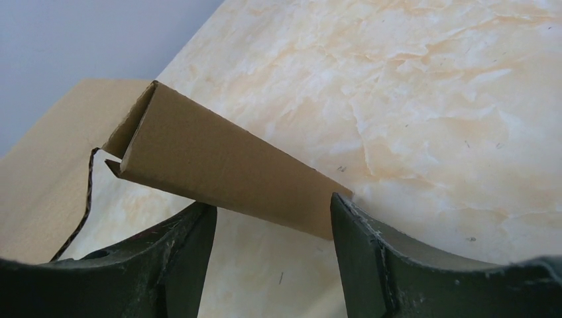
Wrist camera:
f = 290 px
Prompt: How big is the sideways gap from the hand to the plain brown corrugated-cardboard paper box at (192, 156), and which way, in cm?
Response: 2.9cm to the left

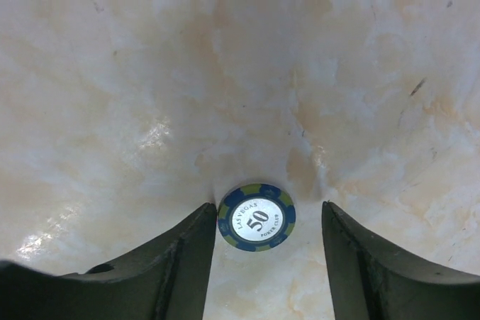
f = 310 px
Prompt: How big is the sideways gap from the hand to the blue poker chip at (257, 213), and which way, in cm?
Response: 0.5cm to the left

